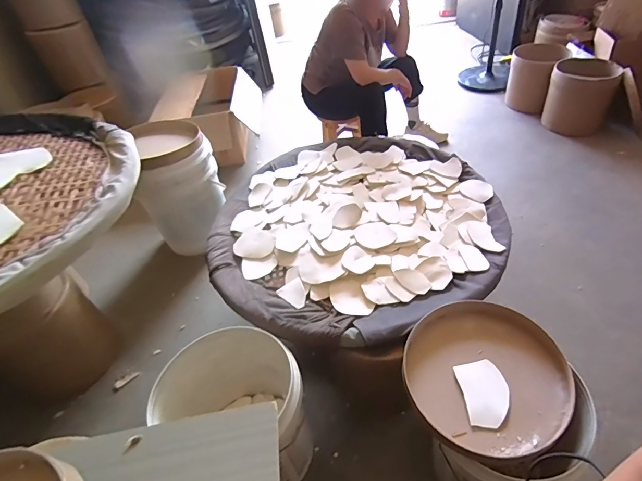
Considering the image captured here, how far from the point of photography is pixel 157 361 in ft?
4.13

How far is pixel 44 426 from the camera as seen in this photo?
1.16 m

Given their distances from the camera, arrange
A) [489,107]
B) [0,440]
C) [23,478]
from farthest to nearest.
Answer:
[489,107], [0,440], [23,478]

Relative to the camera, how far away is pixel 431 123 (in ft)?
6.26

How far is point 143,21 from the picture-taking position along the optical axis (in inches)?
87.91

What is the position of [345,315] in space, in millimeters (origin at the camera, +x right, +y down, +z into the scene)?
(58, 171, 886)

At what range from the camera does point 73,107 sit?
6.052ft

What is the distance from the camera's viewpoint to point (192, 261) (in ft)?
5.07

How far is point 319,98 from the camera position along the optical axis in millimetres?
1675

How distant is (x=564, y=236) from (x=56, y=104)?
216.0 centimetres

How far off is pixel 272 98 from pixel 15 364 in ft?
6.45

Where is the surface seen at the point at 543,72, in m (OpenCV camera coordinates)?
(0.990, -0.745, 1.643)

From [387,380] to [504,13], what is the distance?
2.06 m

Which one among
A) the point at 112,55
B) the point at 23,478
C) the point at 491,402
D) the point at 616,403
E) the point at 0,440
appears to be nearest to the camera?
the point at 23,478

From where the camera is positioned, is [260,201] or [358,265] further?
[260,201]

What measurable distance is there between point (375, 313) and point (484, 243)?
35.2 cm

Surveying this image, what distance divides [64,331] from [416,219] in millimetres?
1012

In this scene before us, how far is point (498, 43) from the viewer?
2.19m

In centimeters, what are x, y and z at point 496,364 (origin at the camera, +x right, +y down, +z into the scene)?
(33.9, 23.8, 72.0)

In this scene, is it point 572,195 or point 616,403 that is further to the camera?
point 572,195

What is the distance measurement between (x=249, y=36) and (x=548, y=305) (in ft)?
7.39

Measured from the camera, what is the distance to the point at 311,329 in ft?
2.83

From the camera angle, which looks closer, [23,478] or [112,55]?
[23,478]
